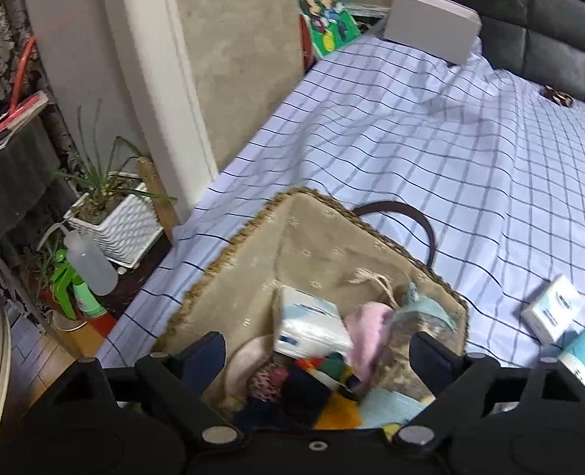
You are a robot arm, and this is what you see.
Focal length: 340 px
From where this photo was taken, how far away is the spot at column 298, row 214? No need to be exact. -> approximately 25 centimetres
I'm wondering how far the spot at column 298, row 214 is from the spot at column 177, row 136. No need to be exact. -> approximately 27 centimetres
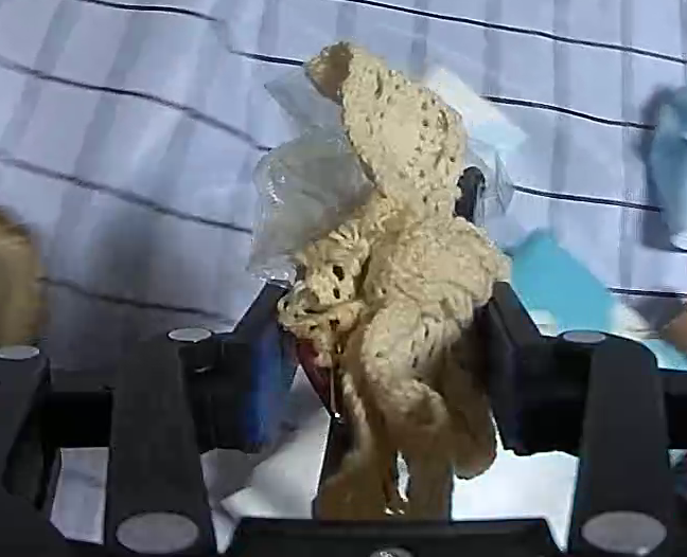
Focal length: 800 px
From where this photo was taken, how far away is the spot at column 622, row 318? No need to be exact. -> approximately 28 centimetres
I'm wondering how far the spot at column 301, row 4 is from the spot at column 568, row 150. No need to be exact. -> approximately 14 centimetres
